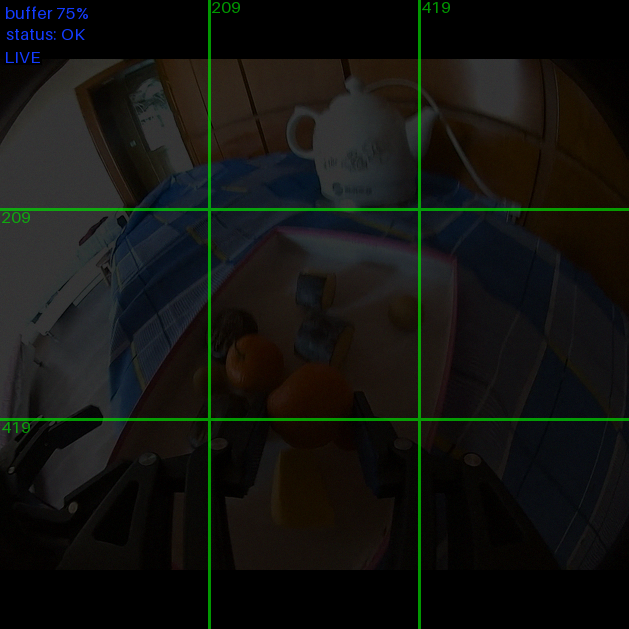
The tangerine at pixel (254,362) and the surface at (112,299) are 38.7 cm apart.
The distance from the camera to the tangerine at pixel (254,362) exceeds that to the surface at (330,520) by 5.0 cm.
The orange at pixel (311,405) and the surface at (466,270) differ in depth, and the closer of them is the orange at pixel (311,405).
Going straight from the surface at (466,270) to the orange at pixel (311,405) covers 20.7 cm.
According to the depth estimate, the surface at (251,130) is 58.4 cm from the camera.
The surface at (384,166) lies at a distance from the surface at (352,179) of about 4.7 cm.
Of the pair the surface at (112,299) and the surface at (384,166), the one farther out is the surface at (112,299).
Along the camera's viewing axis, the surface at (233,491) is 6.1 cm out.
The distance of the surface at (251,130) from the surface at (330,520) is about 94.8 cm.
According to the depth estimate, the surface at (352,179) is 26.2 cm from the camera.
